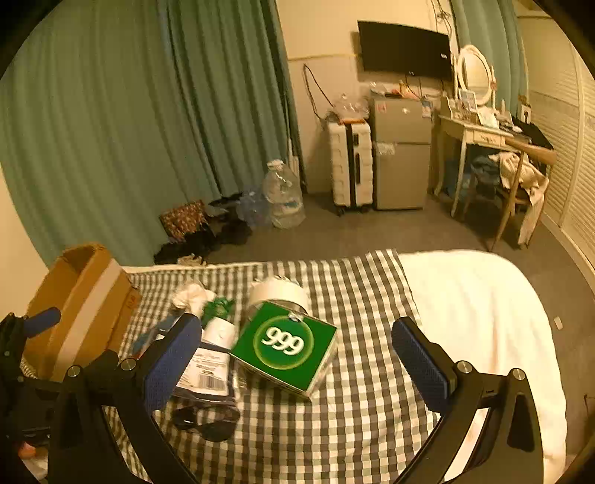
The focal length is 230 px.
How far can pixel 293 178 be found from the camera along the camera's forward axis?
1.436 metres

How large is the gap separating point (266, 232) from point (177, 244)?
660 mm

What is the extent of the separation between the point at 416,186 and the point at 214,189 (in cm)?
173.6

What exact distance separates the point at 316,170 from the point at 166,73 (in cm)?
157.2

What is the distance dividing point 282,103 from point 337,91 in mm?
446

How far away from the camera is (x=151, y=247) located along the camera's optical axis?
1.332 m

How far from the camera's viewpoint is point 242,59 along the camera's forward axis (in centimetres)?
131.4

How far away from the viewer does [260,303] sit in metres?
0.258

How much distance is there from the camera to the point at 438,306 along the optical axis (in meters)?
0.285

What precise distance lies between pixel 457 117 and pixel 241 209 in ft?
5.639

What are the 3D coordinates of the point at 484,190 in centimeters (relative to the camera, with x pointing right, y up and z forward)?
(130.5, 41.5, 116.9)

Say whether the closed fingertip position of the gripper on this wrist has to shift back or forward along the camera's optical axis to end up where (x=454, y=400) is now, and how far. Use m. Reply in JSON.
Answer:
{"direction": "back", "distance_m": 0.079}

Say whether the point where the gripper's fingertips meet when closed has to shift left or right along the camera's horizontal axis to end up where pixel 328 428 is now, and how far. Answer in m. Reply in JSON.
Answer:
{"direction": "right", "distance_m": 0.033}

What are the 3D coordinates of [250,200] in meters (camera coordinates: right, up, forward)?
(-0.327, 0.344, 1.544)

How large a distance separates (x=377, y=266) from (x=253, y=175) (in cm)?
185.0

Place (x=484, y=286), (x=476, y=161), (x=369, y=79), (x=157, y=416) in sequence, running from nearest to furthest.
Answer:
1. (x=157, y=416)
2. (x=484, y=286)
3. (x=476, y=161)
4. (x=369, y=79)

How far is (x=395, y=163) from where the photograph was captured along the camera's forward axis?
4.318 ft

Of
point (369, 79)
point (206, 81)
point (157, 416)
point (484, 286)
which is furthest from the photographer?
point (206, 81)

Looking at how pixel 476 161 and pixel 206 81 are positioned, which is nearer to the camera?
pixel 476 161

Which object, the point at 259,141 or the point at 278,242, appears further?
the point at 259,141

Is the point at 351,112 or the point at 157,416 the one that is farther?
the point at 351,112

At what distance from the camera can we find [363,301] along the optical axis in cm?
32.1

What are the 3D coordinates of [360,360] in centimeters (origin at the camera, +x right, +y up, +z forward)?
(7.9, -13.9, 25.8)

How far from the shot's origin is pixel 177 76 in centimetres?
131.8

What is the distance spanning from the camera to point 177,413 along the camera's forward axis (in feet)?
0.693

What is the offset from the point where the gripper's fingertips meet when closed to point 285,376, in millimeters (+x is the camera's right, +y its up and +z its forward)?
(-12, -75, 51)

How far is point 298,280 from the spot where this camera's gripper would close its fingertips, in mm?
240
